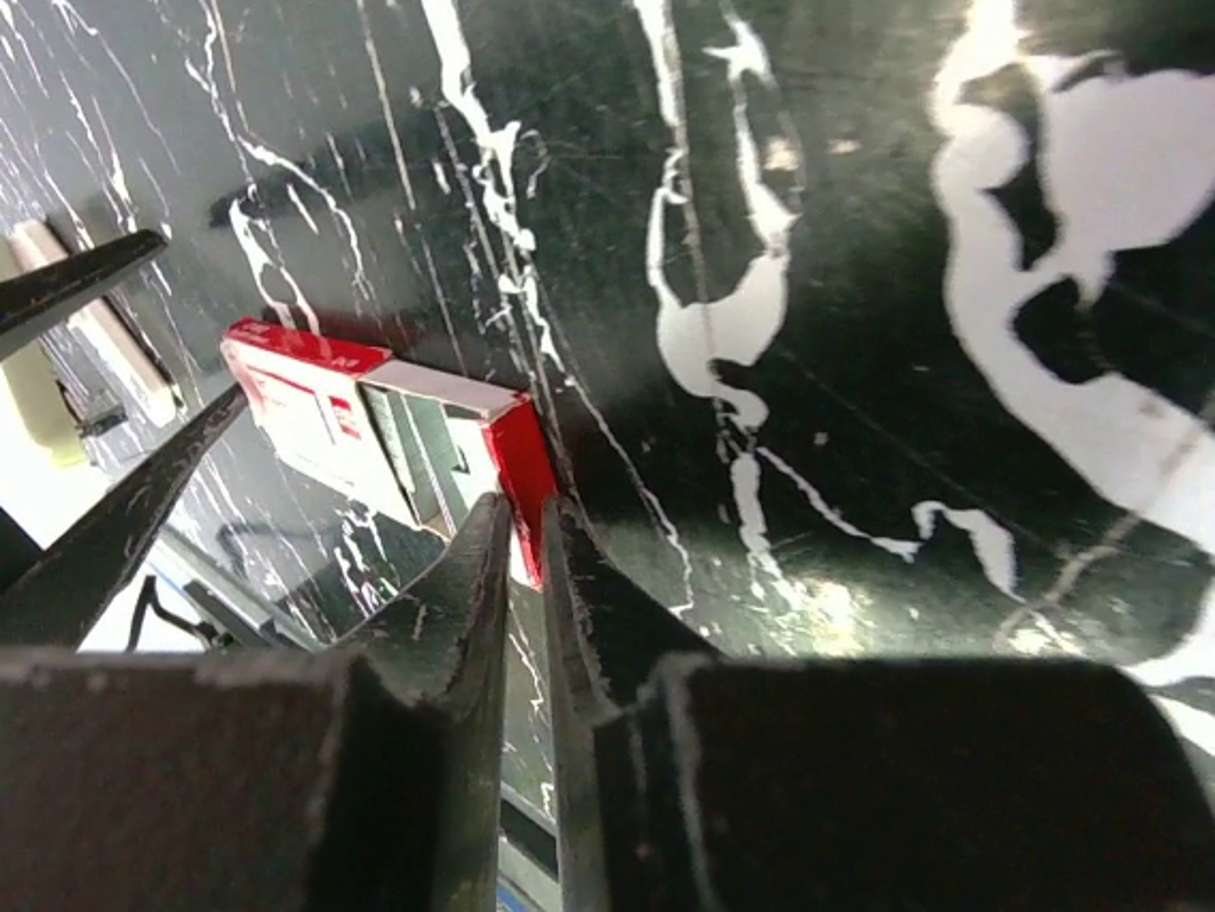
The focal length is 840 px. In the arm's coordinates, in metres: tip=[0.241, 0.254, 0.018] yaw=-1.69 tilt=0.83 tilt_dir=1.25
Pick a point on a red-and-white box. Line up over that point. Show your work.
Red-and-white box: pixel (409, 439)
Spot straight below the gripper: (529, 516)
Gap right in the image ≈ -0.030 m
Gap up in the image ≈ 0.000 m
Image right, in the arm's axes = (cos(yaw), sin(yaw)) = (cos(-1.69), sin(-1.69)) = (-0.119, -0.993)
Image up, in the arm's axes = (-sin(yaw), cos(yaw)) = (0.993, -0.119)
Move = gap right × image right + gap up × image up = -0.030 × (-0.119, -0.993) + 0.000 × (0.993, -0.119) = (0.004, 0.030) m
Target = tip + move = (0.241, 0.254) + (0.004, 0.030) = (0.245, 0.284) m
Distance to move = √(0.004² + 0.030²) = 0.030 m
Lined up already (within 0.02 m)? 0.030 ≥ 0.02, so no
